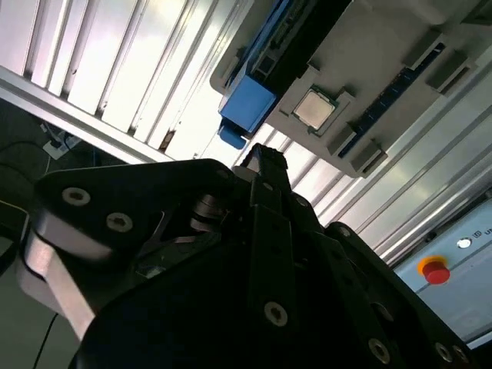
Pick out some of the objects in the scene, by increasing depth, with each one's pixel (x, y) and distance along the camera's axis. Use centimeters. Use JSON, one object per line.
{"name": "red emergency stop button", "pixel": [435, 272], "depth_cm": 38.3}
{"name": "light blue control panel", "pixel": [464, 303], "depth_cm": 44.3}

